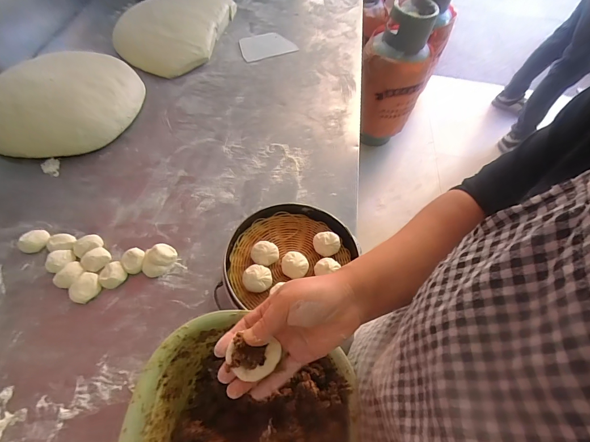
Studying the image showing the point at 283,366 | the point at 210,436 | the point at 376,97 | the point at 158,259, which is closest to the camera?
the point at 283,366

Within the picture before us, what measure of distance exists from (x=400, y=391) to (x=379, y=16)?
5.865 ft

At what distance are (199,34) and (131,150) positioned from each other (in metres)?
0.375

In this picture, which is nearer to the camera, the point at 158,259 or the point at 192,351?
the point at 192,351

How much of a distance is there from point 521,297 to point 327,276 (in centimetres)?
17.0

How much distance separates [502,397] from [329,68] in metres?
0.811

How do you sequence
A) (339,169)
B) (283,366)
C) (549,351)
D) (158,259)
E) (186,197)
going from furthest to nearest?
(339,169)
(186,197)
(158,259)
(283,366)
(549,351)

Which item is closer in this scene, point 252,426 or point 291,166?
point 252,426

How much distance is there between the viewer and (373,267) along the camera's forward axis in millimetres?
324

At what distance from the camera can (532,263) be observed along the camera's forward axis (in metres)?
0.178

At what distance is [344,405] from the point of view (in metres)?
0.348

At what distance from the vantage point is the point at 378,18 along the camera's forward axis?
1579mm

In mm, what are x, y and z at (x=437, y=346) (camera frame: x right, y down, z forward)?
(91, 80, 206)

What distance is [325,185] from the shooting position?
0.616 metres

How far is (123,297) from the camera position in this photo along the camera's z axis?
479 mm

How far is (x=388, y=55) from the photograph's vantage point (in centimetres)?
140.7

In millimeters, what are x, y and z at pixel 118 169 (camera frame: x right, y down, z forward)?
(-333, -97, 612)

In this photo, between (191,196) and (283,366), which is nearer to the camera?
(283,366)

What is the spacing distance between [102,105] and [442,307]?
2.262 ft

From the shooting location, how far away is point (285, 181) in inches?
24.26

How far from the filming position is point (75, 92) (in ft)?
2.032

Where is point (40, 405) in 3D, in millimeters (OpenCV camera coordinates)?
(-316, 229, 402)

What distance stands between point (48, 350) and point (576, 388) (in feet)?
1.806
